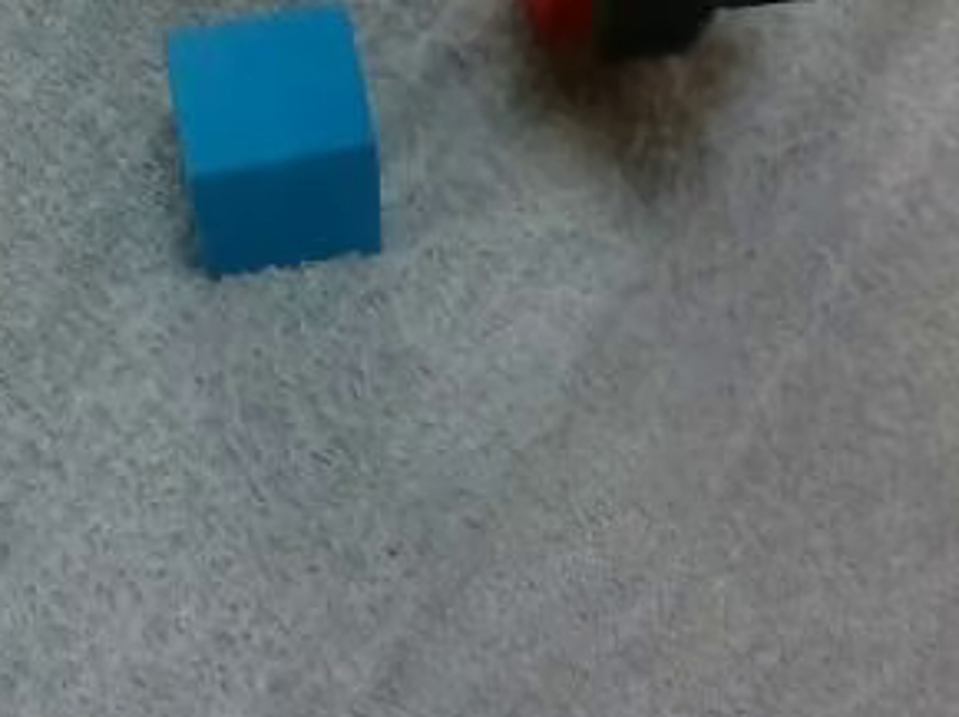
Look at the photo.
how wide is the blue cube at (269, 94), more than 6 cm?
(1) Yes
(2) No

2

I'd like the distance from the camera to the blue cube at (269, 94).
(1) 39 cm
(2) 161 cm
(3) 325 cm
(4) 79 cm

1

